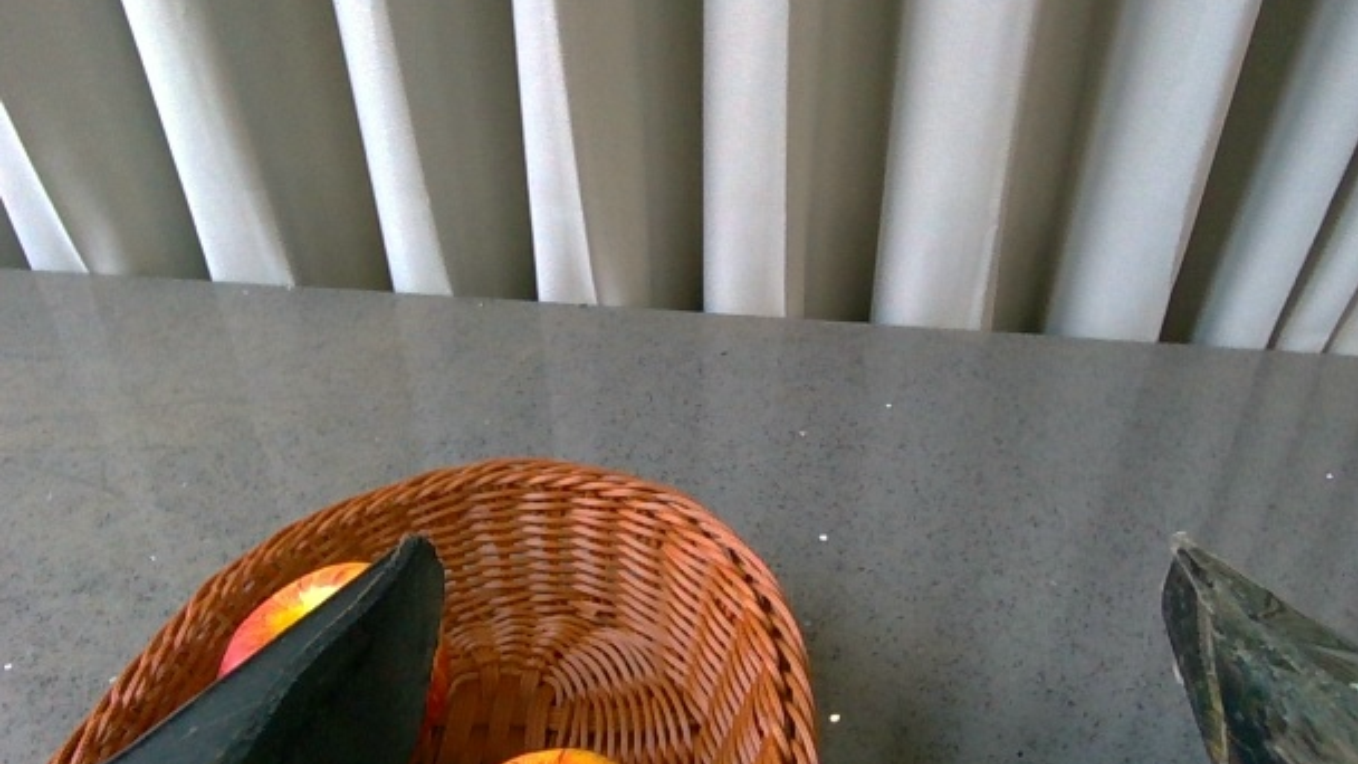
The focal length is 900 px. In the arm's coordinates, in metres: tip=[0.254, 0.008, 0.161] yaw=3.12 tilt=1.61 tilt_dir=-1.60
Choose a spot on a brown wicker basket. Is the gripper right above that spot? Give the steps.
Brown wicker basket: at (613, 624)
Going straight down, the gripper lands: below the image
Offset right in the image ~ -0.046 m
Offset up in the image ~ 0.218 m
Image right, in the arm's axes = (cos(yaw), sin(yaw)) = (cos(3.12), sin(3.12)) = (-1.000, 0.022)
Image up, in the arm's axes = (-sin(yaw), cos(yaw)) = (-0.022, -1.000)
Move = offset right * image right + offset up * image up = -0.046 * (-1.000, 0.022) + 0.218 * (-0.022, -1.000) = (0.041, -0.219) m
Goal = tip + move = (0.254, 0.008) + (0.041, -0.219) = (0.295, -0.211) m
Distance to move = sqrt(0.041**2 + (-0.219)**2) = 0.223 m
Lined up (within 0.02 m)? 0.223 >= 0.02, so no
